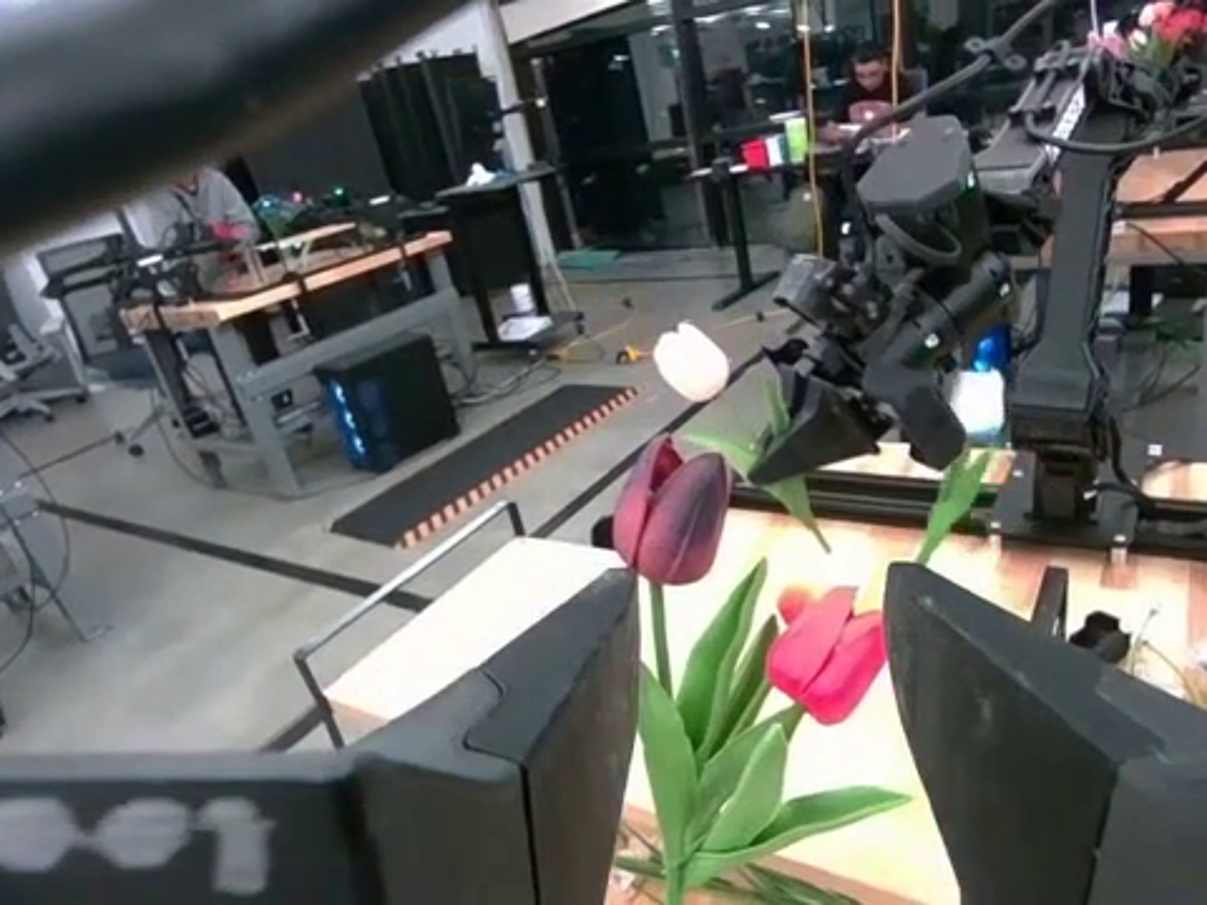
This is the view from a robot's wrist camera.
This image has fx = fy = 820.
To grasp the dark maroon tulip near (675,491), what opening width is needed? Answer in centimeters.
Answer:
3.2 cm
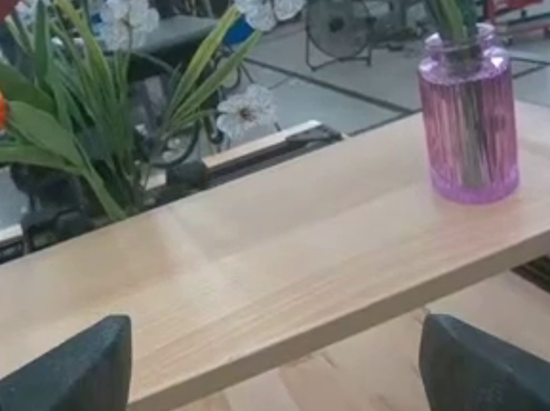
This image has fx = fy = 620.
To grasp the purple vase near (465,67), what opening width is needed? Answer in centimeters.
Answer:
4.1 cm
